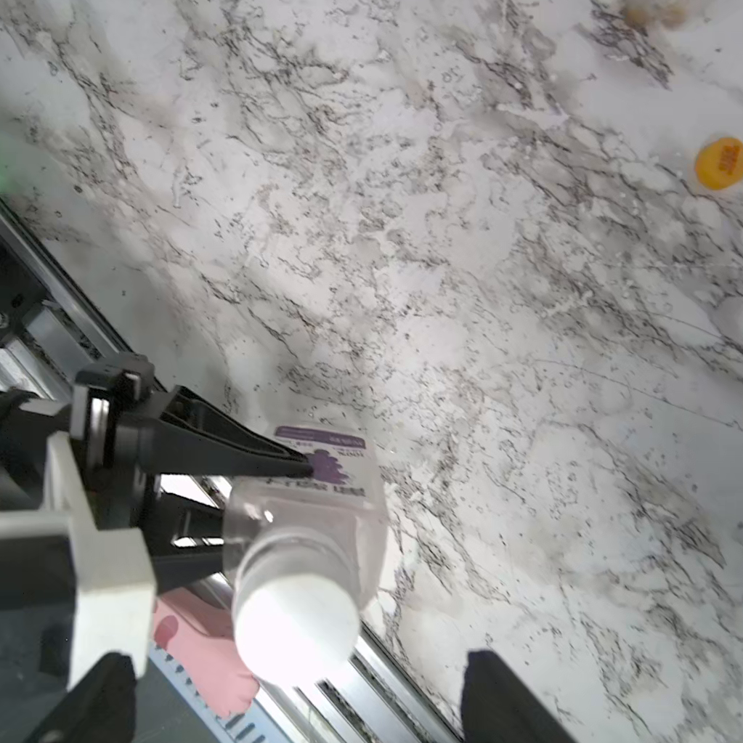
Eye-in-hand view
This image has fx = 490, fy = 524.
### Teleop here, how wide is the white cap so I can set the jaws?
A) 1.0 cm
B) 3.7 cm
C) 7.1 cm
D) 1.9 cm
B

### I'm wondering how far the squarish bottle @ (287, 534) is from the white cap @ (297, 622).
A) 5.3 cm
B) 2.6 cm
B

